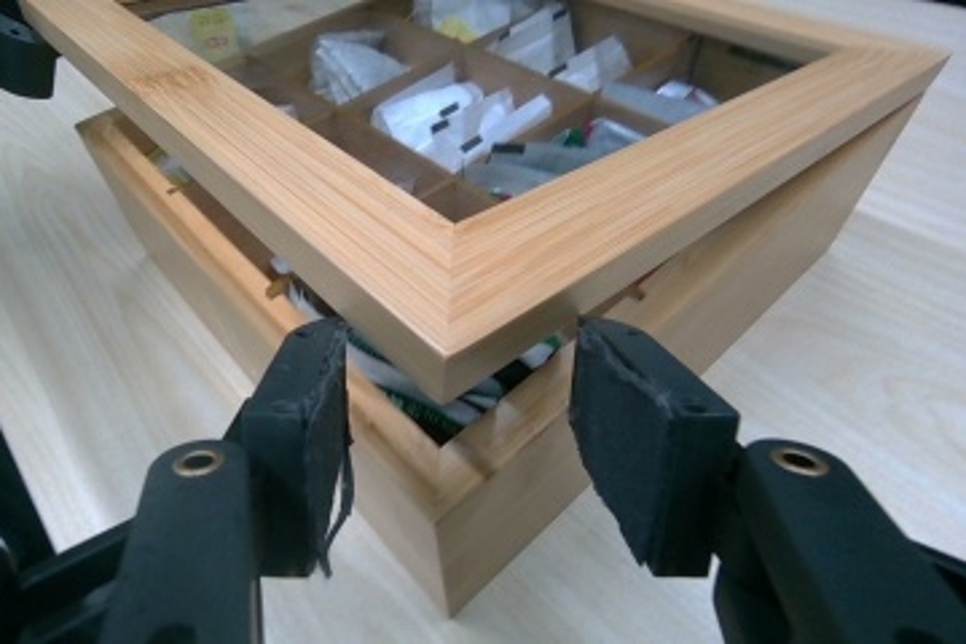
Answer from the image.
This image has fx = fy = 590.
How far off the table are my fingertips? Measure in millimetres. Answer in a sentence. The fingertips are 100 mm off the table.
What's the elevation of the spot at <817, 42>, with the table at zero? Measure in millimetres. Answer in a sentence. Relative to the table, the height of the spot at <817, 42> is 86 mm.
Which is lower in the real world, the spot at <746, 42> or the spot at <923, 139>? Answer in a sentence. Of the spot at <746, 42> and the spot at <923, 139>, the spot at <923, 139> is lower.
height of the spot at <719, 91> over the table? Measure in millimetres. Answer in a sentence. The spot at <719, 91> is 60 mm above the table.
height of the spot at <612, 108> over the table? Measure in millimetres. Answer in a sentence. Relative to the table, the height of the spot at <612, 108> is 76 mm.
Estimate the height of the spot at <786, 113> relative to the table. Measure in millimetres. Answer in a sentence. The spot at <786, 113> is 96 mm above the table.
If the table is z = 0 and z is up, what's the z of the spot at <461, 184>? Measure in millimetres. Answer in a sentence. Measured up from the table, the spot at <461, 184> is at 77 mm.
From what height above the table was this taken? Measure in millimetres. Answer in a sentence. The lens's height over the table is 190 mm.
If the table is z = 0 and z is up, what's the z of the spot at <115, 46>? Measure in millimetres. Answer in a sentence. Measured up from the table, the spot at <115, 46> is at 118 mm.
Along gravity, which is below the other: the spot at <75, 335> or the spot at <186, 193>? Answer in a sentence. Of the spot at <75, 335> and the spot at <186, 193>, the spot at <75, 335> is lower.
